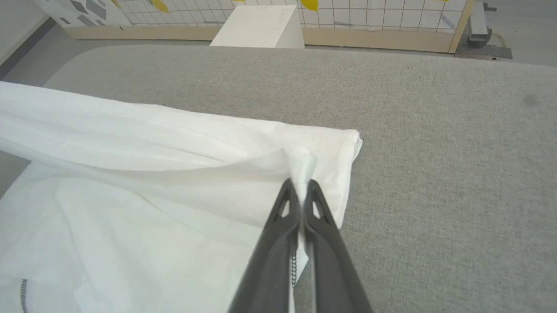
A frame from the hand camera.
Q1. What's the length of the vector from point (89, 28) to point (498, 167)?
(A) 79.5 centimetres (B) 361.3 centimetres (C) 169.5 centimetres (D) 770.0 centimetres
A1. C

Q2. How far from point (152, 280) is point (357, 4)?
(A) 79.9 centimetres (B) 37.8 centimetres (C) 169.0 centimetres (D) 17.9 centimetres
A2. A

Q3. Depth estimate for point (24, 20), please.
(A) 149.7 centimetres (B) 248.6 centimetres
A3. A

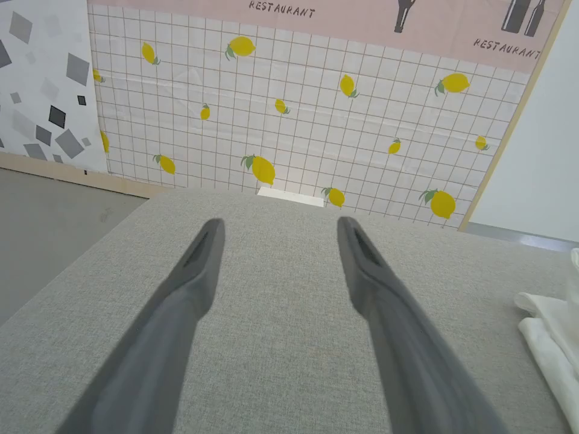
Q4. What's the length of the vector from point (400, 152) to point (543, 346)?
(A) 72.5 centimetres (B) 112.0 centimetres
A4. A

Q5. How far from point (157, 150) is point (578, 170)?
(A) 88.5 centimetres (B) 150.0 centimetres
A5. B

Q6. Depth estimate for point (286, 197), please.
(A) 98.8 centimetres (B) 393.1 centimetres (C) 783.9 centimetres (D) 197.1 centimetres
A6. A

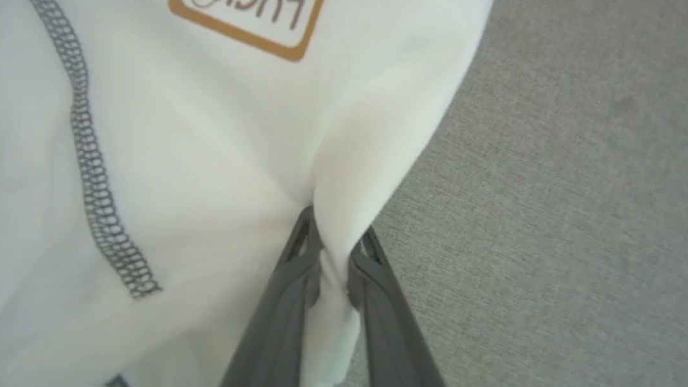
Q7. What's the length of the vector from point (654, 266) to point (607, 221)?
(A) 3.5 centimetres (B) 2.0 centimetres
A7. A

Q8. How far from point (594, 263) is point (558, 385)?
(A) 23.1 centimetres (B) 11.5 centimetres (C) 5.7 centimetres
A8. C

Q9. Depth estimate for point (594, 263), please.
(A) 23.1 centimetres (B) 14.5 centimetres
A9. B

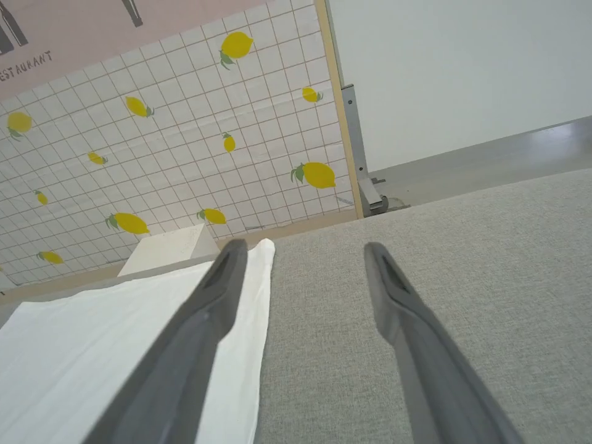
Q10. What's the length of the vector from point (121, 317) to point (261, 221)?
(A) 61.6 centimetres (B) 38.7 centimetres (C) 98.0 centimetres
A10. A

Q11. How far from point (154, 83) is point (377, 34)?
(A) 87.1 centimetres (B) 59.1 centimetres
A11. B

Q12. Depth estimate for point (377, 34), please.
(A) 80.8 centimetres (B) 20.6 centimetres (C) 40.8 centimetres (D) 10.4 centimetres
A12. A

